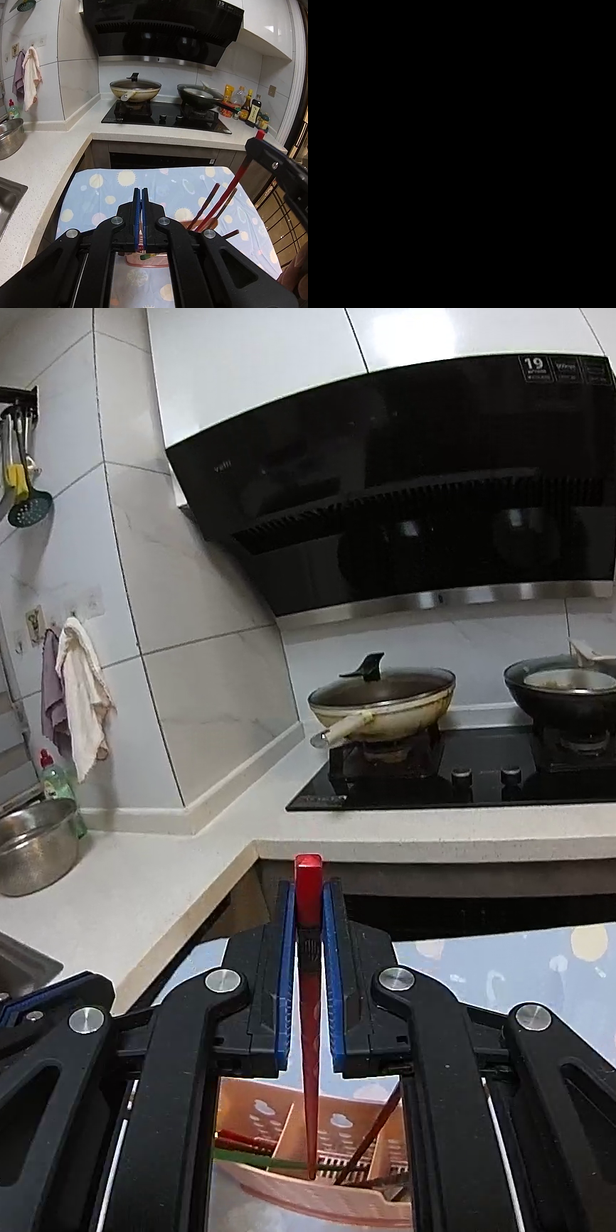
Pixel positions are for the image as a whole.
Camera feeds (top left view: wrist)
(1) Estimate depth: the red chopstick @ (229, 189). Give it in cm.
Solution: 14.0 cm
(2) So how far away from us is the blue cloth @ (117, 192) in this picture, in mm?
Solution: 457 mm
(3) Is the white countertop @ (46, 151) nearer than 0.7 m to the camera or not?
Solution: yes
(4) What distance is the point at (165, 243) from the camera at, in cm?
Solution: 6.6 cm
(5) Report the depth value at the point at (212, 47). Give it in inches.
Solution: 29.4 in
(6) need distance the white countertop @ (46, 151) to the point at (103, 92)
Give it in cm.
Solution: 78.7 cm
